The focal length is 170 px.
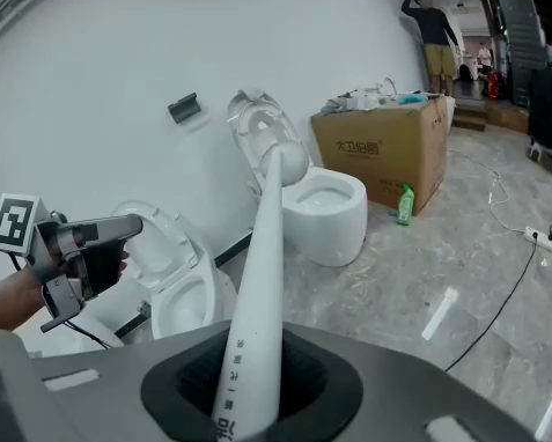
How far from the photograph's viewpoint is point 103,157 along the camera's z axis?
2.395ft

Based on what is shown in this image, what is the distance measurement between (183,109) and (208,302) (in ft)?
3.477

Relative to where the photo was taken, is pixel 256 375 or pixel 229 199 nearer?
pixel 256 375

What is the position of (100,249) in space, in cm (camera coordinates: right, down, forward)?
(-19.0, 2.9, 13.5)

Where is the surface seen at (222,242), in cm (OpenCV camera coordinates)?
(-41.7, 16.8, 132.4)

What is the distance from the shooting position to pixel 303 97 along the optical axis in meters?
1.234

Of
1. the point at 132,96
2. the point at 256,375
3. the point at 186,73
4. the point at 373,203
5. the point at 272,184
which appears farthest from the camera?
the point at 373,203

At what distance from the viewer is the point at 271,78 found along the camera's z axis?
42.05 inches

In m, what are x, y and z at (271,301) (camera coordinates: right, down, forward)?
(-0.002, 0.042, 0.086)

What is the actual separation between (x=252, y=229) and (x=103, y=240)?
1.285 metres

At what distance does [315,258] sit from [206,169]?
898 millimetres

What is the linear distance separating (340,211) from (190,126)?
98.6 centimetres

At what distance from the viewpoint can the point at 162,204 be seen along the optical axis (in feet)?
3.300

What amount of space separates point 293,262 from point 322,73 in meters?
1.534

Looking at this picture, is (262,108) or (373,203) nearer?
(262,108)

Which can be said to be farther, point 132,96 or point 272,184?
point 132,96

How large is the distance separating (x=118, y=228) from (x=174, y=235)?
0.673 m

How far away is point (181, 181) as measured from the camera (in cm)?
102.4

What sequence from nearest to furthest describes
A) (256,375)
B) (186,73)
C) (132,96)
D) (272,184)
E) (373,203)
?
1. (256,375)
2. (272,184)
3. (132,96)
4. (186,73)
5. (373,203)

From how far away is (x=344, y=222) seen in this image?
714 millimetres

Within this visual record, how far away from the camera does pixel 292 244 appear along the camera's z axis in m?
1.230

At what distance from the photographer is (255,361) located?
2.32 inches

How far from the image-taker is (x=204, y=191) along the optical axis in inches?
44.28
